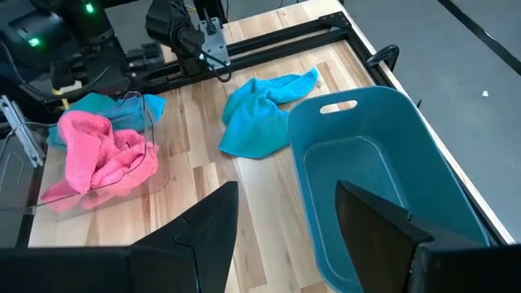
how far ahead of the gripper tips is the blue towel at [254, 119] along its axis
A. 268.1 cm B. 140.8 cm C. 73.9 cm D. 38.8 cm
D. 38.8 cm
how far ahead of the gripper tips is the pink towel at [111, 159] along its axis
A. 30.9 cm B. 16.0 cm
A. 30.9 cm
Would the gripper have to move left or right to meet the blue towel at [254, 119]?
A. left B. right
A. left
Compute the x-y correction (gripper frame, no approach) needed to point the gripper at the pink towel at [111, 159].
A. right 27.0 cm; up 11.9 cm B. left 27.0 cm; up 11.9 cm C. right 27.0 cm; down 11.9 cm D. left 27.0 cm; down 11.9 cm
D. left 27.0 cm; down 11.9 cm
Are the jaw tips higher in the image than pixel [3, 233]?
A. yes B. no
A. yes
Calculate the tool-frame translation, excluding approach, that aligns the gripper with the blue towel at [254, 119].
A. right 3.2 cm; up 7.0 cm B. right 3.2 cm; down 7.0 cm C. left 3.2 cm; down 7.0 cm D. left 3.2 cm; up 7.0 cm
C. left 3.2 cm; down 7.0 cm
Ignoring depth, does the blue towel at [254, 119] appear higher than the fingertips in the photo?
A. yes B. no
A. yes
